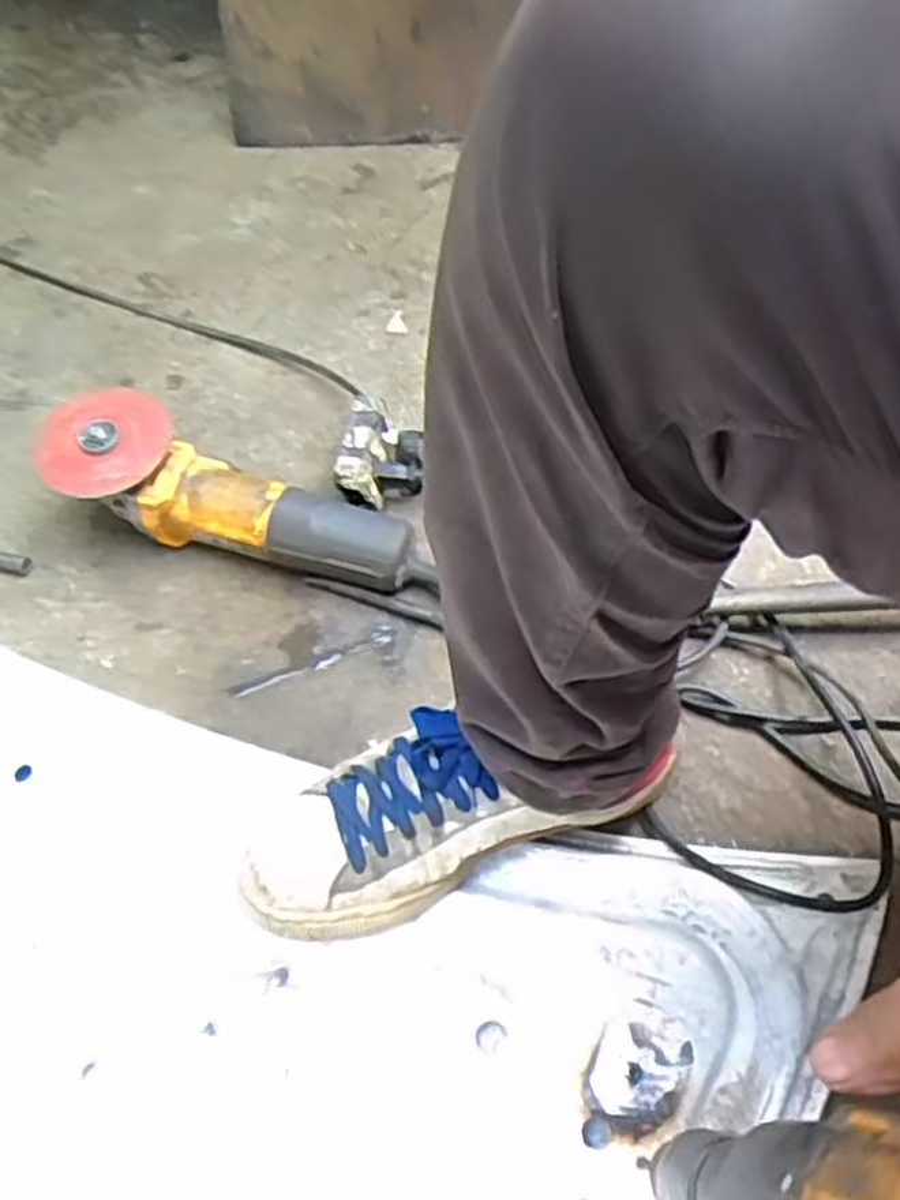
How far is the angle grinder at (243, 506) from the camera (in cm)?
71.0
